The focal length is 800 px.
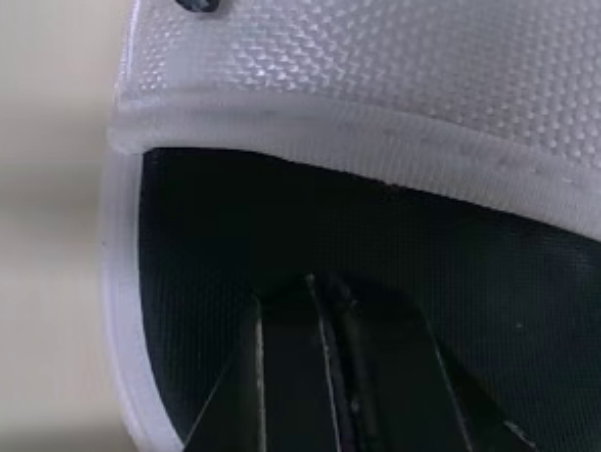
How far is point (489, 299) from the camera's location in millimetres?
105

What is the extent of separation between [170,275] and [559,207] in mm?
51

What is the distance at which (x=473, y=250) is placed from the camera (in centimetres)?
10.6

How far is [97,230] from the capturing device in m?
0.118

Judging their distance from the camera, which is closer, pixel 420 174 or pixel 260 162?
pixel 420 174

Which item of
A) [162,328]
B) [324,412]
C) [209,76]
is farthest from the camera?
[162,328]

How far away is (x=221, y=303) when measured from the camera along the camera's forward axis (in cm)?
10.7

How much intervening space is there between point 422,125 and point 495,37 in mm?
14

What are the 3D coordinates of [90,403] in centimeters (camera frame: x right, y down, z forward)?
(-3.0, 2.5, 11.2)

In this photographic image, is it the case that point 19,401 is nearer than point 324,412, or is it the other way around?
point 324,412

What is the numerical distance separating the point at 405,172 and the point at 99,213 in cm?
5.2

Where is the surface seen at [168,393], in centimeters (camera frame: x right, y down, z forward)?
(-1.8, 2.3, 10.8)

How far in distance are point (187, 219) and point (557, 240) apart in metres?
0.050

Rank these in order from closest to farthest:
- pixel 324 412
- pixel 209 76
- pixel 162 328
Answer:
pixel 324 412 < pixel 209 76 < pixel 162 328

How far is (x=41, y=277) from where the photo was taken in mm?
114

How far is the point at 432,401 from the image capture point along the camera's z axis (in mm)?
69

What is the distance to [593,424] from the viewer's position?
0.363ft

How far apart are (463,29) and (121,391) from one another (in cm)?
6.6

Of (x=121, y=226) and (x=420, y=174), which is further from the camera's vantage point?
(x=121, y=226)

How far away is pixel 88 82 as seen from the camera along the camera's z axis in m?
0.123

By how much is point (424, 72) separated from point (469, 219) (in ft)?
0.084

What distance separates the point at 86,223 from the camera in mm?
118

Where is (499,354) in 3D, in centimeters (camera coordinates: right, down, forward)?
(2.5, 1.7, 10.4)
